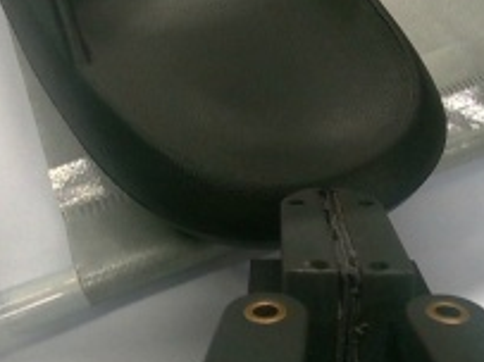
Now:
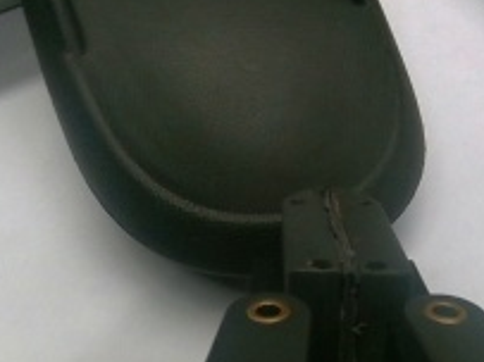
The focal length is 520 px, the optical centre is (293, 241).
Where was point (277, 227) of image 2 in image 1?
moved
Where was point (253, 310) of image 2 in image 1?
on the gripper
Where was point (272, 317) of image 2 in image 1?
on the gripper
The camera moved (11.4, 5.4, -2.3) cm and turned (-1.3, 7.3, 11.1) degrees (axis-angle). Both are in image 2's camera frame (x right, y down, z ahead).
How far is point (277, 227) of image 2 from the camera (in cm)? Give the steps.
Same point in image 1: it moved, so can't triangulate
Estimated depth ≈ 10.1 cm
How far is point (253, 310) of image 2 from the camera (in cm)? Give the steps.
Same point in image 1: it moves with the camera, so can't triangulate
Estimated depth ≈ 7.7 cm
